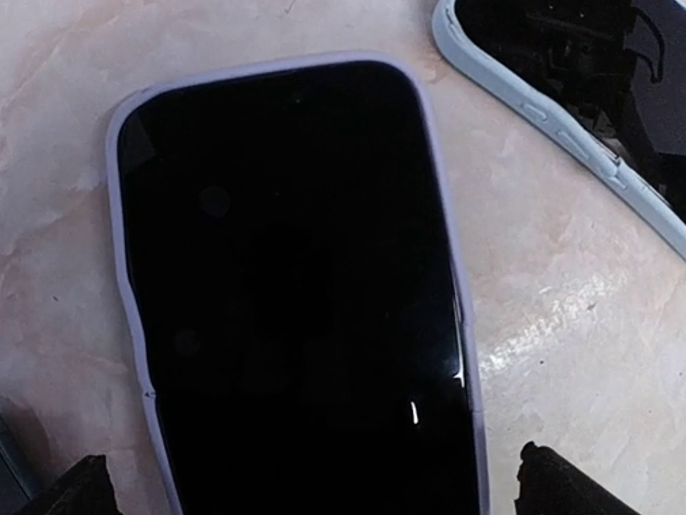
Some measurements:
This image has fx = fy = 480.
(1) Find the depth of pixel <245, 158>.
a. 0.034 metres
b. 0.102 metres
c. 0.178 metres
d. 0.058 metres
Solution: b
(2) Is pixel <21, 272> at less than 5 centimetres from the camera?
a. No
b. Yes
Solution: a
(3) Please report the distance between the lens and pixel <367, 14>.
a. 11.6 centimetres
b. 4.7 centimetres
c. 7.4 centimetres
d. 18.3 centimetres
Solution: a
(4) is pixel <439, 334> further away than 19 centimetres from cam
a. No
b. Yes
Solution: a
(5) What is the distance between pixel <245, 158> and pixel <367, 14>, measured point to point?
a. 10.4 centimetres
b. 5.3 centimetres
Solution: b
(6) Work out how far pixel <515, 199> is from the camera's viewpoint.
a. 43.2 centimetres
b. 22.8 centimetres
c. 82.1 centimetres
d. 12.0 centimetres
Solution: d
